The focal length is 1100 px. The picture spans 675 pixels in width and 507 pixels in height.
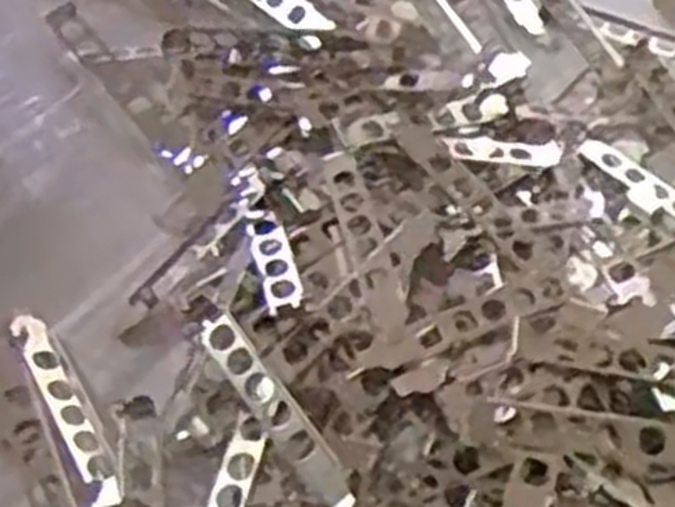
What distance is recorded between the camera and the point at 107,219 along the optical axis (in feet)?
1.891

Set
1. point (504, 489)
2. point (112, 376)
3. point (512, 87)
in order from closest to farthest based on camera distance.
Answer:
point (504, 489) < point (112, 376) < point (512, 87)

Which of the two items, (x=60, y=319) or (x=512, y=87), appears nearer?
(x=60, y=319)

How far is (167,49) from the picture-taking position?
644 mm

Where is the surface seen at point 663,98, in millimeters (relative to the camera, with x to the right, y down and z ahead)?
(198, -94, 666)

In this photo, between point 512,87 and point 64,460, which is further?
point 512,87

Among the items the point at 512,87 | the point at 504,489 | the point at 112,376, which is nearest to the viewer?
the point at 504,489

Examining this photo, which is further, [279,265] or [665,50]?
[665,50]

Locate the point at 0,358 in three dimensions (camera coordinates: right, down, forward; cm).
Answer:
(-16.4, 5.1, 53.3)

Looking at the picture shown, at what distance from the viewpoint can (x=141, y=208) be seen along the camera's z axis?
584 millimetres

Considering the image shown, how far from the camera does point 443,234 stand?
0.555 m

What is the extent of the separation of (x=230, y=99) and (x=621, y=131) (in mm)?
236

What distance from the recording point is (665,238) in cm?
60.9

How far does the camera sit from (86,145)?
22.96 inches

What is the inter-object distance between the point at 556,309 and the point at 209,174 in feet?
0.664

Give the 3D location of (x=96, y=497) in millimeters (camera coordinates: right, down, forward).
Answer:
(-107, 108, 491)

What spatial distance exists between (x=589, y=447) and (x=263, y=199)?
0.687 feet

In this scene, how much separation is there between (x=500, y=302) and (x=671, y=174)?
0.178 m

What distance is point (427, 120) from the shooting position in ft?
2.008

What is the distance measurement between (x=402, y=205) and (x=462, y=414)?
122 millimetres

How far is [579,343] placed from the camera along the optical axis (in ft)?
1.684

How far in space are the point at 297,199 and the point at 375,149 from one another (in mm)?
53

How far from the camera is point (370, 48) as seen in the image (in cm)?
63.8
